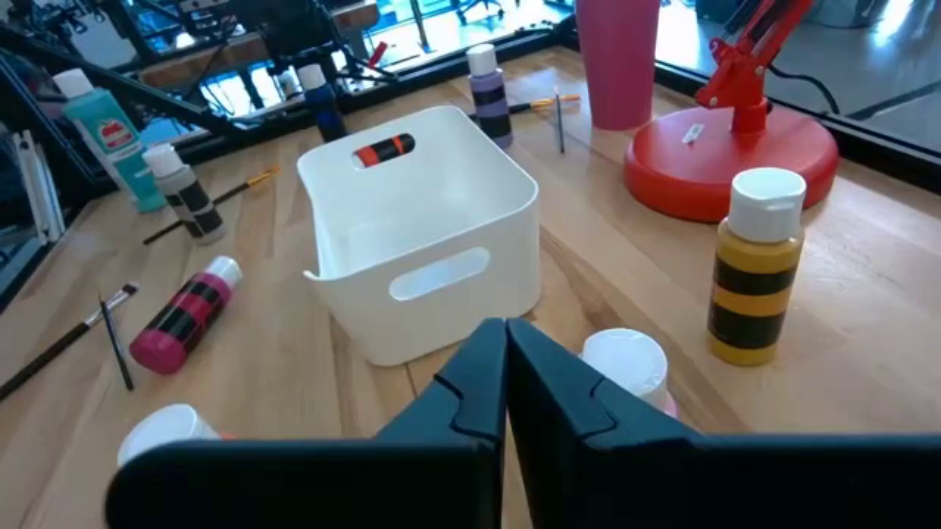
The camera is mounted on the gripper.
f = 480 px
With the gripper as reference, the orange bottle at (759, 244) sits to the right.
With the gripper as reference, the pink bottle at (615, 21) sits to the right.
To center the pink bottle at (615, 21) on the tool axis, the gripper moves 4.6 inches right and 4.1 inches up.
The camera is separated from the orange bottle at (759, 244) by 7.9 inches.
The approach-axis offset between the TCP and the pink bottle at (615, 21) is 14.5 inches.
